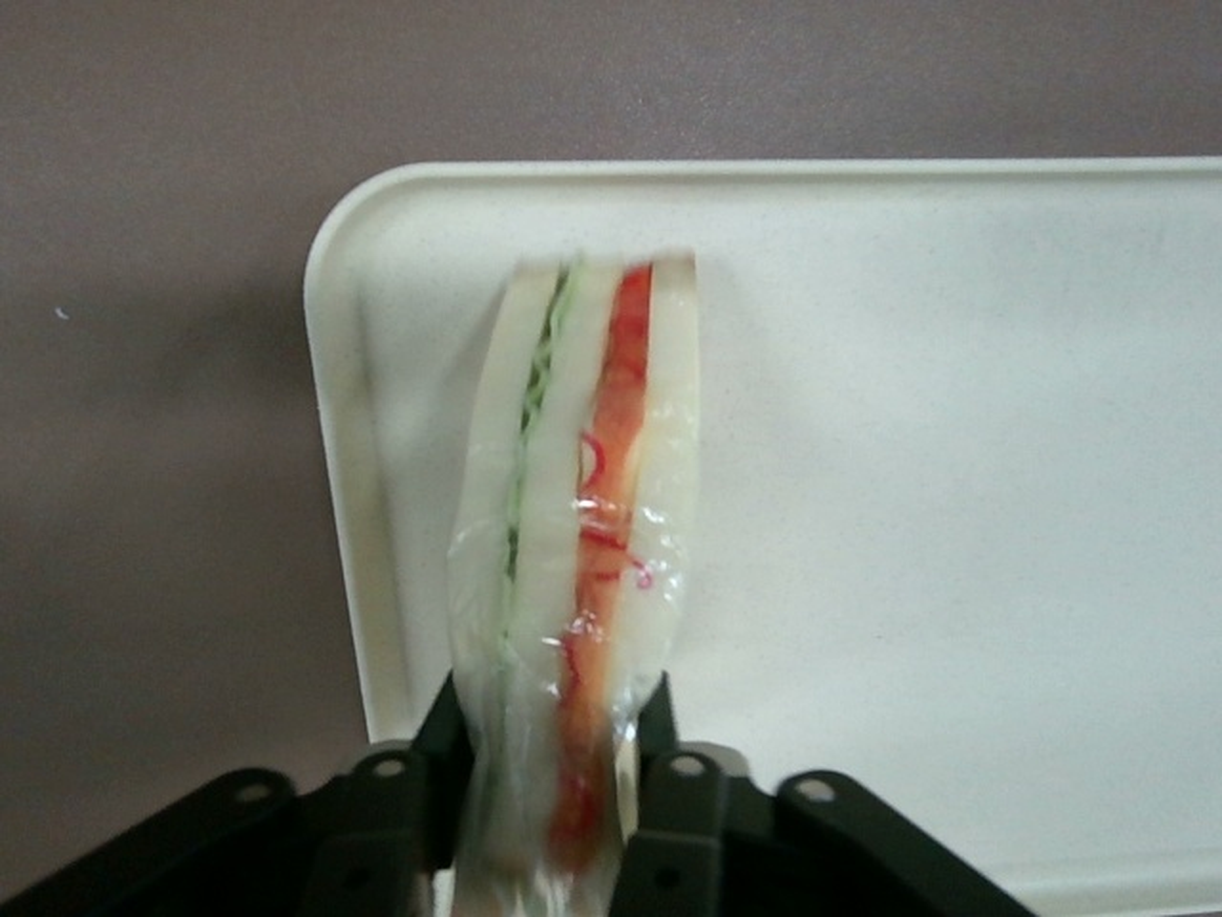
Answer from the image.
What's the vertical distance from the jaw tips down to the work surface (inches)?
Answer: about 2.7 in
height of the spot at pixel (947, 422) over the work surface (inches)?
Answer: about 0.0 in
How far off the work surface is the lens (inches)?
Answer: about 8.2 in
